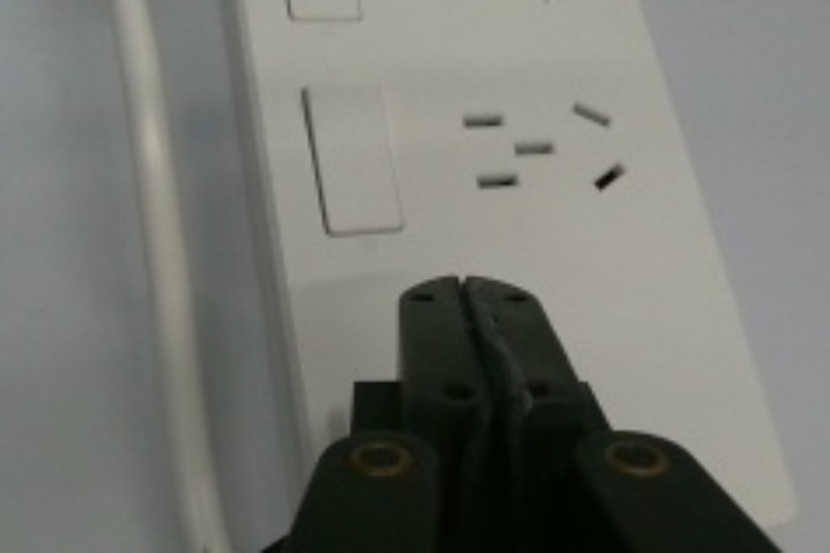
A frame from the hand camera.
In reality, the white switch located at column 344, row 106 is 1.3 cm wide.
